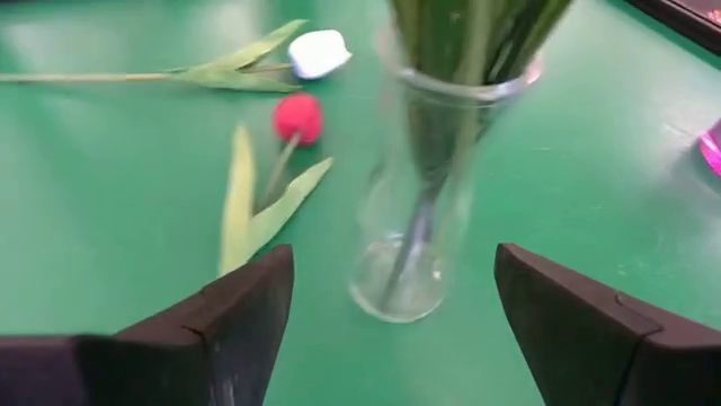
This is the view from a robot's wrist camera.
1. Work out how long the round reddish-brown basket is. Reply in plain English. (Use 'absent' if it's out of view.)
absent
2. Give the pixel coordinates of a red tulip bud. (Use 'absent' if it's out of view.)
(x=297, y=116)
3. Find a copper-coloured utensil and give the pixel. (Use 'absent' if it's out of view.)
absent
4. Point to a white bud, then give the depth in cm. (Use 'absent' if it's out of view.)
(x=318, y=51), 29.9 cm
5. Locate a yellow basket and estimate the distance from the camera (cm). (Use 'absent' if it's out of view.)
absent
